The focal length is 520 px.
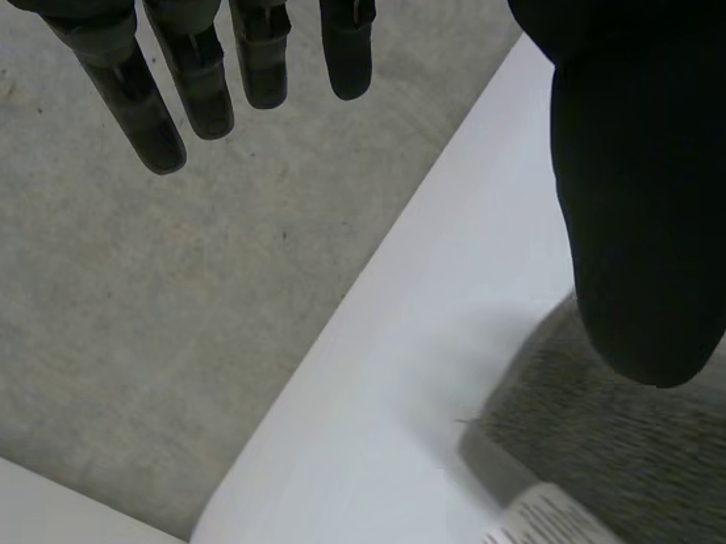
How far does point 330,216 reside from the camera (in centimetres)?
61.1

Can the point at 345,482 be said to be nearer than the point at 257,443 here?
Yes

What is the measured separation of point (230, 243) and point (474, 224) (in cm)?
27.4

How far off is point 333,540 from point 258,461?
20.8 centimetres

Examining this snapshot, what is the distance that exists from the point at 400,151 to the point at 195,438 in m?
0.415

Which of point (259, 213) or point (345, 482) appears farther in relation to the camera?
point (259, 213)

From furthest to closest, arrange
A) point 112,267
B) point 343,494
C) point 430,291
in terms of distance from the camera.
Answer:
point 112,267 > point 430,291 > point 343,494

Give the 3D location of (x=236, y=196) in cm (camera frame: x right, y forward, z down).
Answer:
(-14.2, 57.9, -8.4)

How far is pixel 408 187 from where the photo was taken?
63.3cm

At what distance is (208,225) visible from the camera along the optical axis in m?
0.574

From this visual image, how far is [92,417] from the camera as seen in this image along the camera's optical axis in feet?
1.833

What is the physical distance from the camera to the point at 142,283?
0.560 metres

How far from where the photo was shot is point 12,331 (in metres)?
0.530

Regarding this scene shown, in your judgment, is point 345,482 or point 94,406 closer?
point 345,482

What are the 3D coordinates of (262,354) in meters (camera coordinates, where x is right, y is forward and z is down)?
(-0.118, 0.602, 0.096)

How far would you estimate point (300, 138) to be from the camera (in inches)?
23.35

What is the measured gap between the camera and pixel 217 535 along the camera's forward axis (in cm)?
51.8

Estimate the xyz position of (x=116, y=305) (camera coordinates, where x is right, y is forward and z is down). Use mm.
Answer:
(-267, 555, 36)

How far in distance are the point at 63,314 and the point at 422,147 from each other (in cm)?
44.7

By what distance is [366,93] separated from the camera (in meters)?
0.610

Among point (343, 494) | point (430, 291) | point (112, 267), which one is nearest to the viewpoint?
point (343, 494)

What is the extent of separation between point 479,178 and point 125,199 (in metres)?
0.370

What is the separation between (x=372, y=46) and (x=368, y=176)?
151 millimetres
